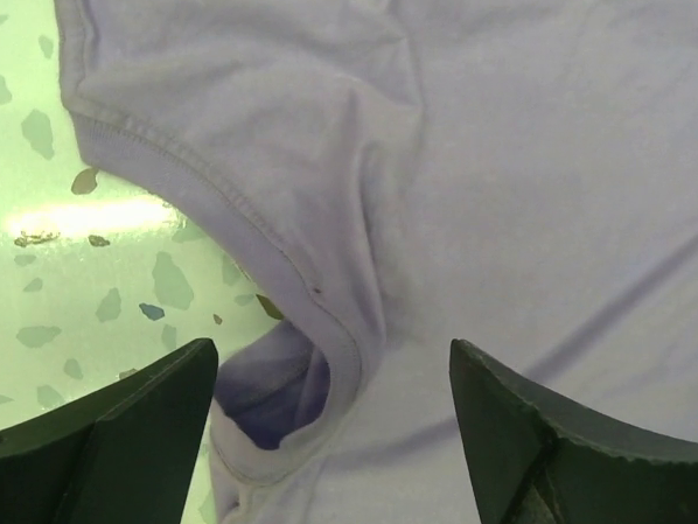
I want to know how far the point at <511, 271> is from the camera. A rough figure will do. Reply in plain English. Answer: The distance from the camera to the point at <511, 271> is 23 cm.
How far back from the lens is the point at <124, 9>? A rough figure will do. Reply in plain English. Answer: The point at <124, 9> sits 19 cm from the camera.
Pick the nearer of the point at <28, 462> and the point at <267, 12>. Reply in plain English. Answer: For the point at <28, 462> versus the point at <267, 12>, closer to the camera is the point at <28, 462>.
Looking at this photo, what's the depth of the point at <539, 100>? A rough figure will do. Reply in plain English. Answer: Along the camera's viewing axis, the point at <539, 100> is 22 cm out.
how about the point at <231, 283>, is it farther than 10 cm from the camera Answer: yes
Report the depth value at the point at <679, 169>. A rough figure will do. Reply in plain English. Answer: The camera is separated from the point at <679, 169> by 24 cm.
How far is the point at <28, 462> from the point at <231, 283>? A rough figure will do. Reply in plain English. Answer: Straight-line distance, the point at <28, 462> to the point at <231, 283>: 15 cm.
